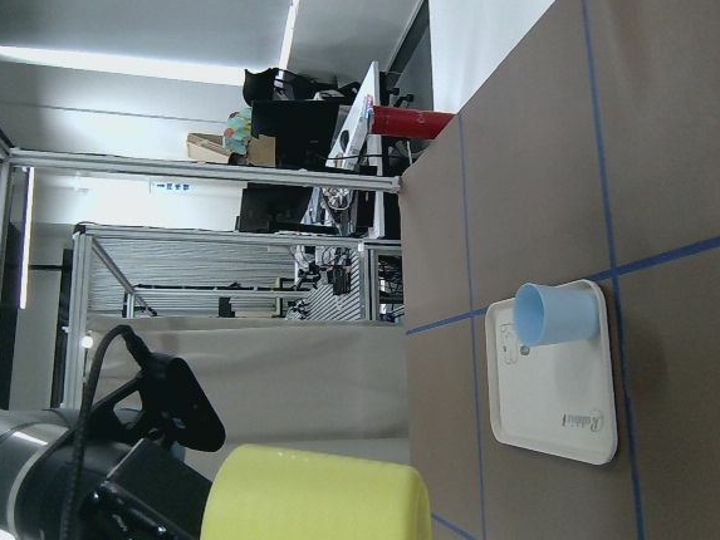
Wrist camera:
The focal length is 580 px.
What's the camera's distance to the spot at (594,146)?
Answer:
approximately 71.7 cm
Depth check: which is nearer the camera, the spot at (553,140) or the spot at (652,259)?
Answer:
the spot at (652,259)
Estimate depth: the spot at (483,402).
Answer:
approximately 100.1 cm
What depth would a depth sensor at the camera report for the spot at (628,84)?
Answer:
approximately 65.8 cm
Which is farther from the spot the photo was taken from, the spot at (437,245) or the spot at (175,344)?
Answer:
the spot at (175,344)
